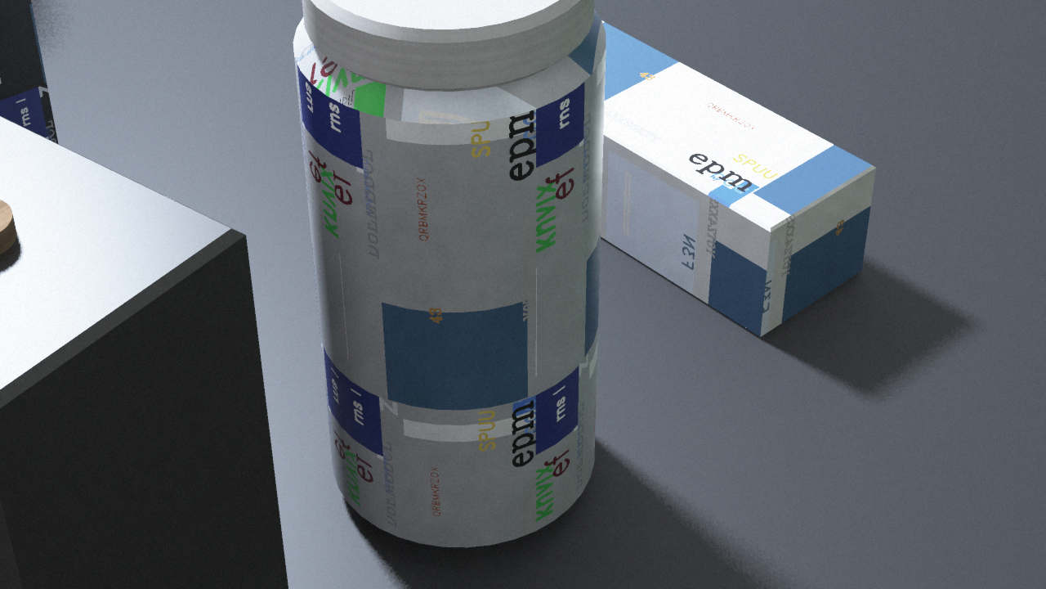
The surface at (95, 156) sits 61.8 cm from the camera.
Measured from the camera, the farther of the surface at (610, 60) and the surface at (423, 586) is the surface at (610, 60).
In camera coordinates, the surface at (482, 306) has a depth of 42.3 cm.
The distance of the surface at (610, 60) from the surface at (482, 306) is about 18.6 cm.
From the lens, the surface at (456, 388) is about 43.8 cm away.
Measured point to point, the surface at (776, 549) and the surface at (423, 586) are 9.1 cm apart.
